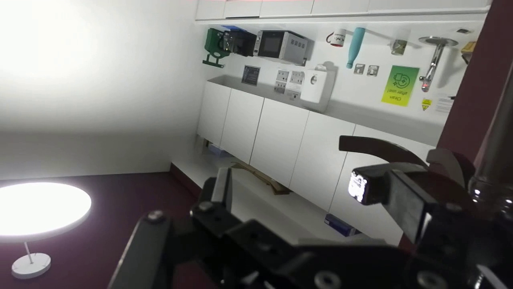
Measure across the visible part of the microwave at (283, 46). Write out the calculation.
Actual size ≈ 50.6 cm
Edge pixels: (256, 40), (305, 51)
Size in pixels = √((305 − 256)² + (51 − 40)²) = 50 px
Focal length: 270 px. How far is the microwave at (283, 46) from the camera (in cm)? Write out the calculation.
Depth = focal length × actual size / size in pixels = 270 × 50.6 / 50 = 273.2 cm
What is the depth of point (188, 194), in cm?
313.1
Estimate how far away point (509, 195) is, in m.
0.202
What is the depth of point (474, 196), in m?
0.220
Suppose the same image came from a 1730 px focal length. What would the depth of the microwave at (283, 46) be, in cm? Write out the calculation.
Depth = focal length × actual size / size in pixels = 1730 × 50.6 / 50 = 1750.8 cm
